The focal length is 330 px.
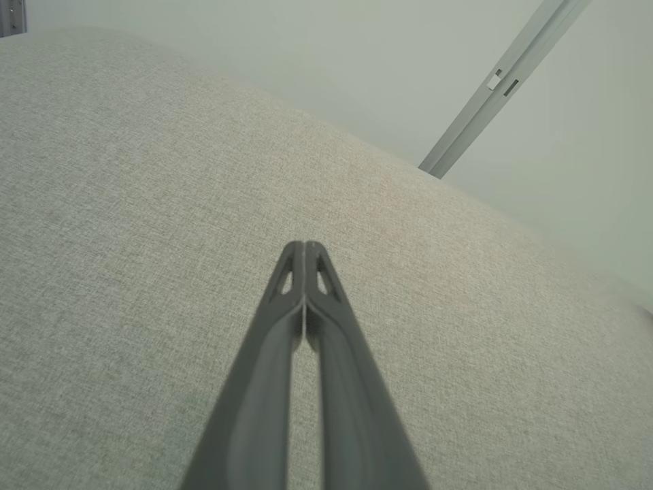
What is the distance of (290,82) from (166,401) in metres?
0.69

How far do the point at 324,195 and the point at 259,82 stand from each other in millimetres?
529

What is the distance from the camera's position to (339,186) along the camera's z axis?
321 mm

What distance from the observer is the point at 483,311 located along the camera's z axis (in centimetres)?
28.8

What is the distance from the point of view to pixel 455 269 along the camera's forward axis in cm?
31.1

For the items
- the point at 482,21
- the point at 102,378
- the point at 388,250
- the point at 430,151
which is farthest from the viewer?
the point at 430,151

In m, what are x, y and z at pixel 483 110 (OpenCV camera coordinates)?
(0.331, -0.285, 0.716)

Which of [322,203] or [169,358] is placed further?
[322,203]

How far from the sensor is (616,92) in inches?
26.47

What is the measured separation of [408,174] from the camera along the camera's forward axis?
432 millimetres

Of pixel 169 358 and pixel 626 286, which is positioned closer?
pixel 169 358

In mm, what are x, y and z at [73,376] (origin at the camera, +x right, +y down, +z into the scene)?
(-112, 59, 136)

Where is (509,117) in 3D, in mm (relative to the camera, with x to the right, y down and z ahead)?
(389, -272, 723)

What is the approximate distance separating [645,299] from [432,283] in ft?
1.60

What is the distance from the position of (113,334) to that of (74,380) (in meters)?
0.03

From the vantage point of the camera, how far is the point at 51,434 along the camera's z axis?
0.12 metres

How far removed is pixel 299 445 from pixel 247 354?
0.409 feet

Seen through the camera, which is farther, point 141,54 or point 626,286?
point 626,286

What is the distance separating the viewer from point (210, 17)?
624 mm

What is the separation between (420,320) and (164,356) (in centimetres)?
17.3

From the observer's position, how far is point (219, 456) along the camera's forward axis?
4.9 cm

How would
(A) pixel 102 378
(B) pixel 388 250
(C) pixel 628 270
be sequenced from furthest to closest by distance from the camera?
(C) pixel 628 270 → (B) pixel 388 250 → (A) pixel 102 378

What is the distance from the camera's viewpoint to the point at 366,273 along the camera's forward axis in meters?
0.26
